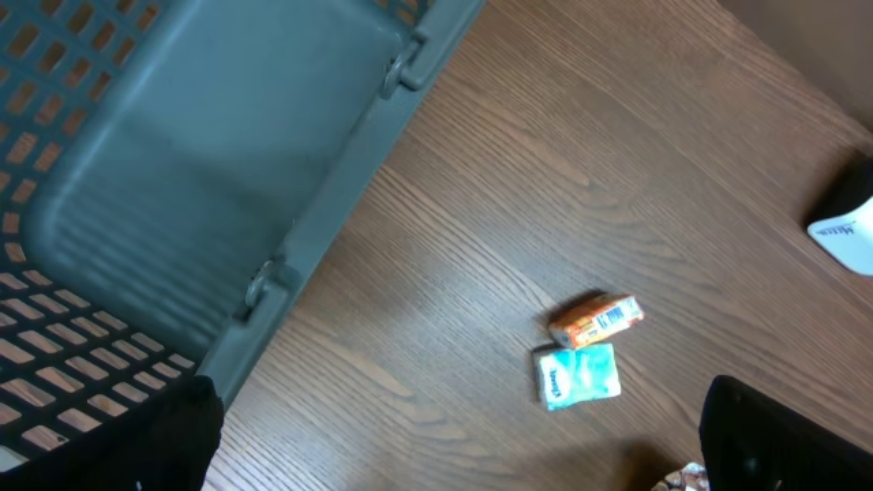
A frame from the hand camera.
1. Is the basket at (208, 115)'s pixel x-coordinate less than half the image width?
yes
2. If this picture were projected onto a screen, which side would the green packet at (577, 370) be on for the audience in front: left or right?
right
